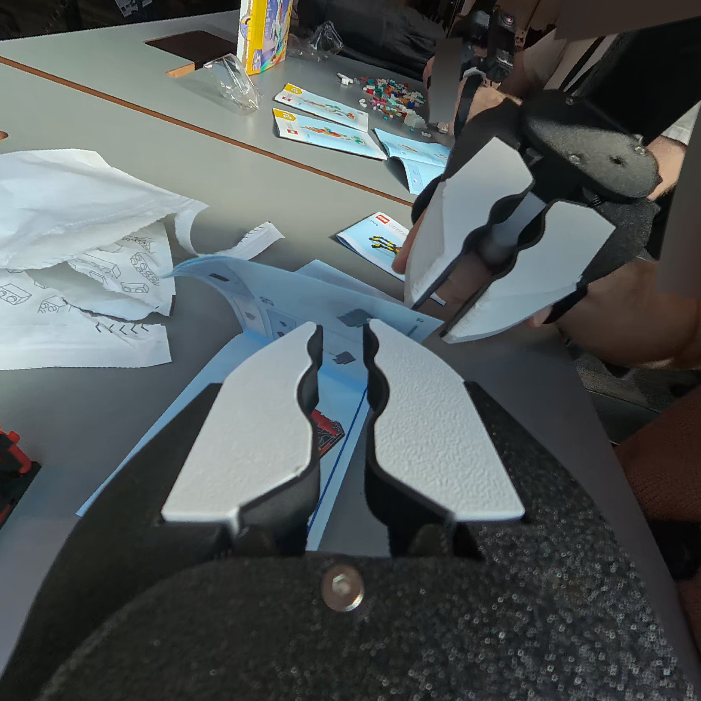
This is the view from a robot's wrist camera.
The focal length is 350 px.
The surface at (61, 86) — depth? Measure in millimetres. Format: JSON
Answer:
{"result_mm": 415}
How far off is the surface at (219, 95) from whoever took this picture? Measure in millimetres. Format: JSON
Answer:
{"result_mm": 546}
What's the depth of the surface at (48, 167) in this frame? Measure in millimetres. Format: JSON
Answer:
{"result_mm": 218}
